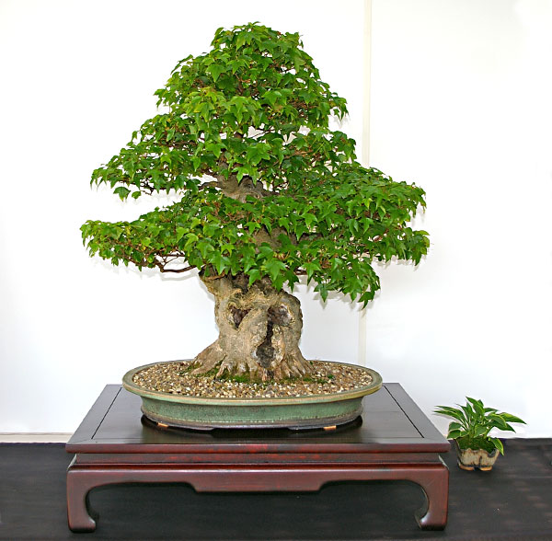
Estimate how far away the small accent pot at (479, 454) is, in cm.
274.4
